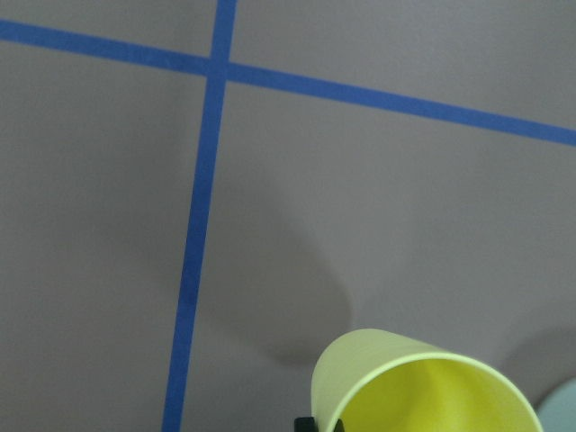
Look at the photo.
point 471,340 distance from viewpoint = 283 mm
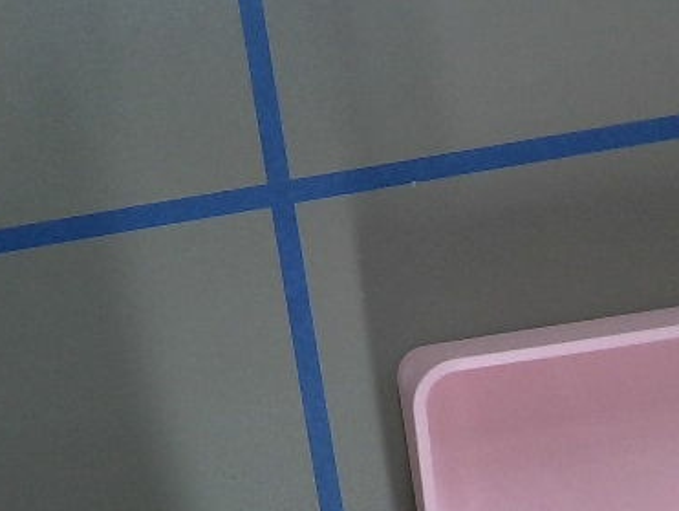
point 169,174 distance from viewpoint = 356 mm
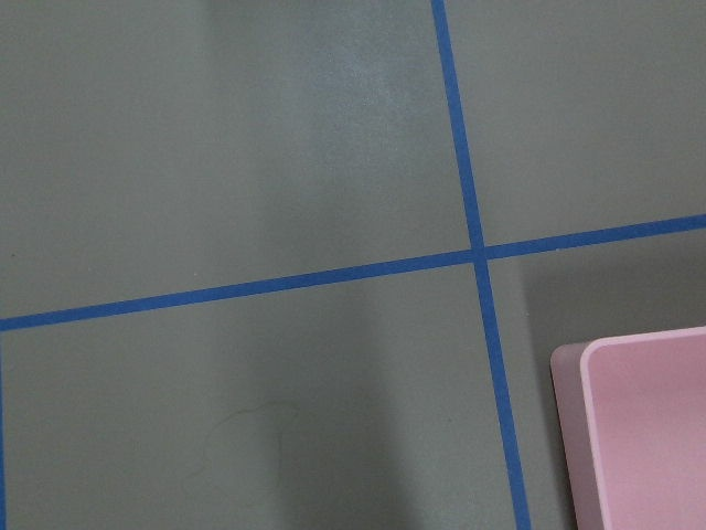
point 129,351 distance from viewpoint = 408 mm
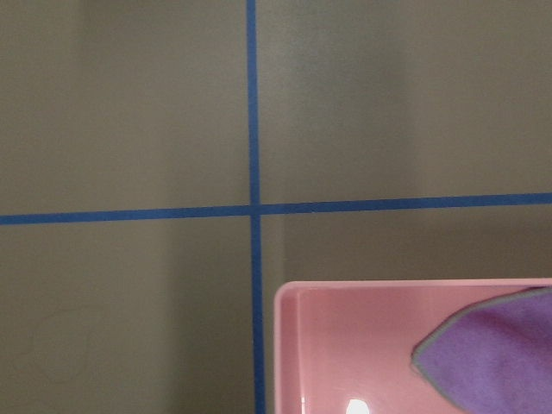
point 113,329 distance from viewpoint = 390 mm
